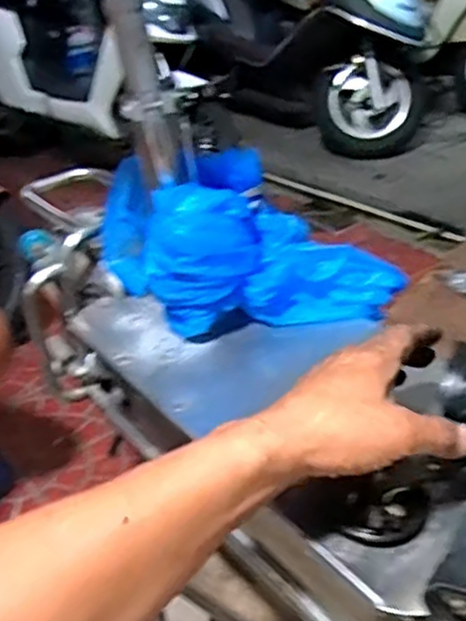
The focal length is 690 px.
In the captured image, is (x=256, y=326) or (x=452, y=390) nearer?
(x=452, y=390)

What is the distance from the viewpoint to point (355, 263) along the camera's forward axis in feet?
2.16

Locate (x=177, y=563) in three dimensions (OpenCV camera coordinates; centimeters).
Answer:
(-2.9, 13.4, 36.4)

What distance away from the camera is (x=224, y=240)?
609mm

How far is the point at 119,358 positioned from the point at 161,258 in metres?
0.11

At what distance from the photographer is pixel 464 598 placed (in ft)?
1.14

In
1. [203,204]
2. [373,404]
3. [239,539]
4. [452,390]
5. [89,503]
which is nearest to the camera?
[89,503]

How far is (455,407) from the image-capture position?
45.4 cm

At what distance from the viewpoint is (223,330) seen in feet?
2.17

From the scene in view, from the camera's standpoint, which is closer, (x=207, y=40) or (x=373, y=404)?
(x=373, y=404)

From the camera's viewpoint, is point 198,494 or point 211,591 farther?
point 211,591

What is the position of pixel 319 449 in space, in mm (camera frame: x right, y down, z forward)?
(49, 79, 388)

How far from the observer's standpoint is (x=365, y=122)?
2.43m

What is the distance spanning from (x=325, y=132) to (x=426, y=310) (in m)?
1.77

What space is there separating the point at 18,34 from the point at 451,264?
2.23 m

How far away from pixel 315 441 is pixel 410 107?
2250 mm

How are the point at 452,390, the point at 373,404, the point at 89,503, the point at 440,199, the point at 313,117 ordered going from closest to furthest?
the point at 89,503
the point at 373,404
the point at 452,390
the point at 440,199
the point at 313,117

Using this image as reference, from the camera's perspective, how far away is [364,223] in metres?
2.07

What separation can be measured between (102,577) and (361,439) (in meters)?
0.16

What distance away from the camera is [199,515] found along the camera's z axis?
0.37 metres

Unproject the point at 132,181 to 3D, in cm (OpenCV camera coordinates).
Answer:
(-9.7, -12.5, 66.9)

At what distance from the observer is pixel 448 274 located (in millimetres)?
1017

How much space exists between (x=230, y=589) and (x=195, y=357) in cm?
20.9
